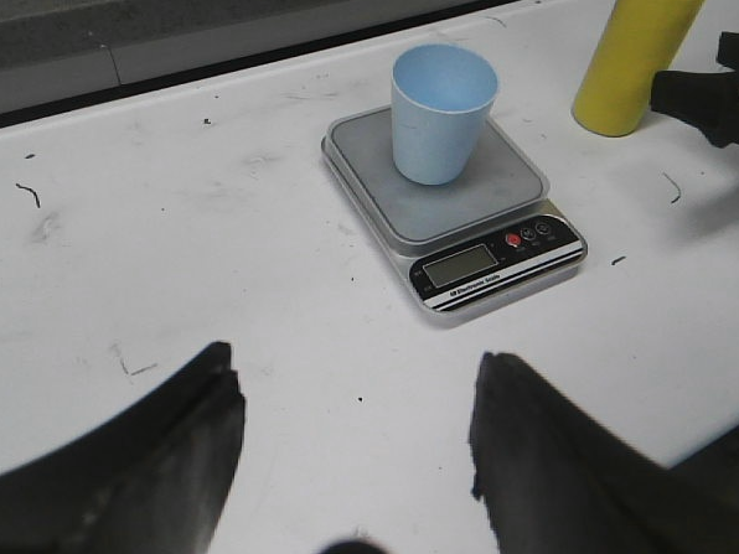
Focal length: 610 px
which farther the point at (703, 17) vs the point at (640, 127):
The point at (703, 17)
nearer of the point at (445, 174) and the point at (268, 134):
The point at (445, 174)
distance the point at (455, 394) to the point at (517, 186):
17.5 cm
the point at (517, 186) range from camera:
47.7 cm
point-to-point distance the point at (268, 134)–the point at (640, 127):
35.5 cm
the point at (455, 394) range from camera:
40.9 cm
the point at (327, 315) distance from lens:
43.8 cm
